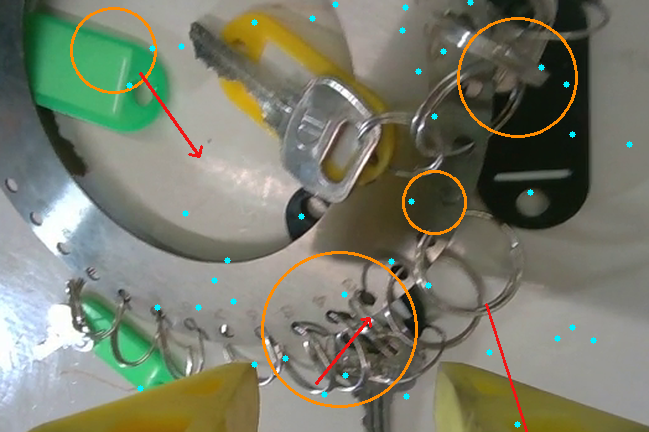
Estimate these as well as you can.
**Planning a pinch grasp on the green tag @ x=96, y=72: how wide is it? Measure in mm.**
23mm

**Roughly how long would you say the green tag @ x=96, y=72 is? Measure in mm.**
38mm

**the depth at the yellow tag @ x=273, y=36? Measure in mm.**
104mm

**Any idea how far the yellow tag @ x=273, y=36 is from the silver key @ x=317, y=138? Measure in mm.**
24mm

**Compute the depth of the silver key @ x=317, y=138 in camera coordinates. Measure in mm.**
102mm

